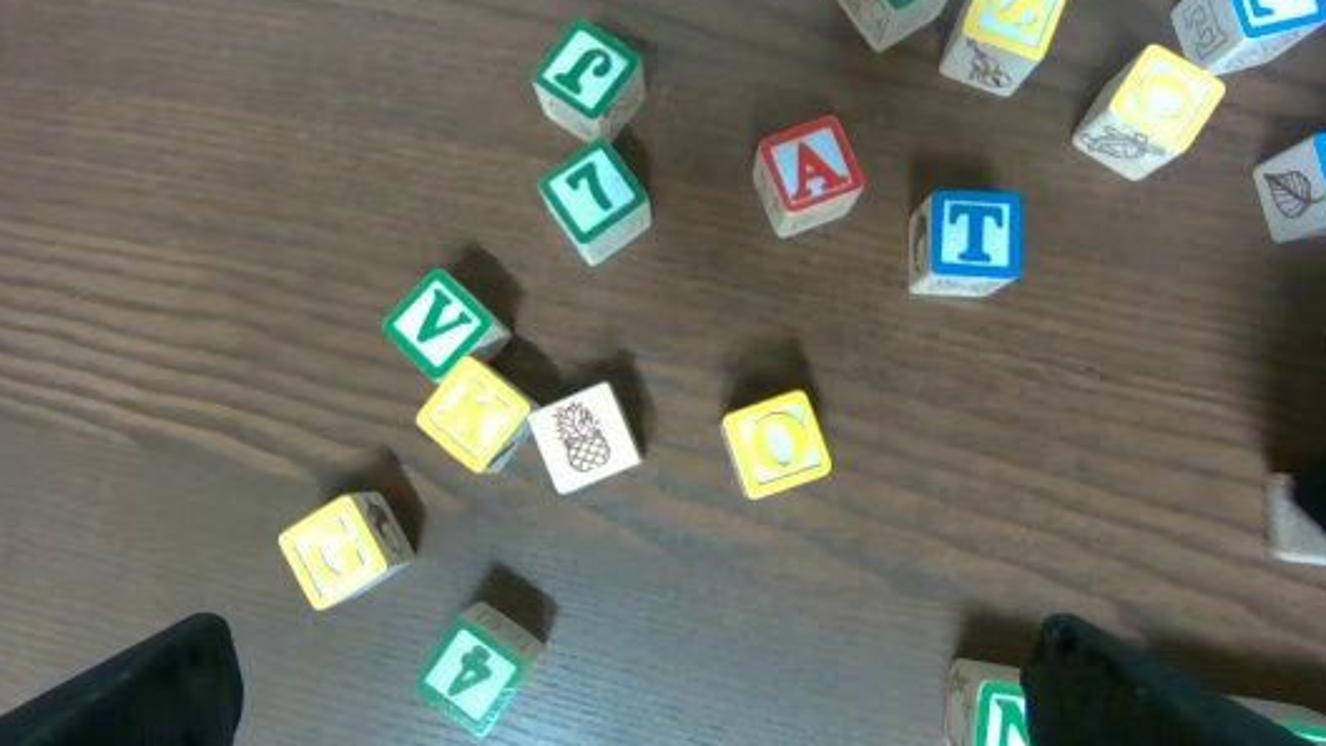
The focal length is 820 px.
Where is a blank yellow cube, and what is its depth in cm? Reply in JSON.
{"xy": [347, 548], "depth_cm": 28.0}
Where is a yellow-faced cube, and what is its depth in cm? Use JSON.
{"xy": [772, 428], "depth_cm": 27.5}
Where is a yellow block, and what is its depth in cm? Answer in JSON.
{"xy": [1166, 96], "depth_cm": 27.8}
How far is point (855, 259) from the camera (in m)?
0.310
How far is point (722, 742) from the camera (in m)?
0.293
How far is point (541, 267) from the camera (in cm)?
31.9
